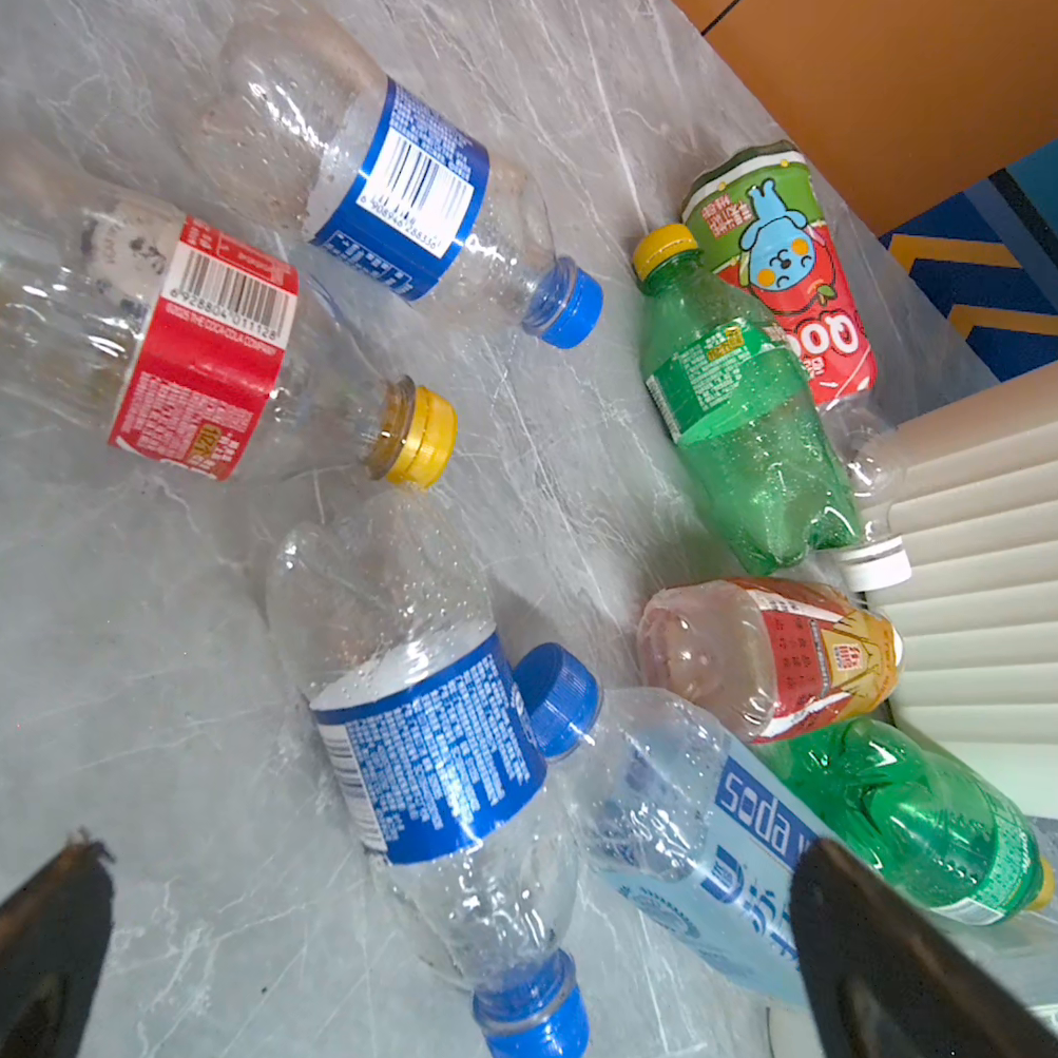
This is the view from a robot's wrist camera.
At full length, the blue-labelled bottle at (313,140) measures close to 15 cm.
Of the white cap at (876,566) and the blue-labelled bottle at (313,140), the one nearer the lens is the blue-labelled bottle.
The real width of the green label at (728,378) is roughly 4 cm.
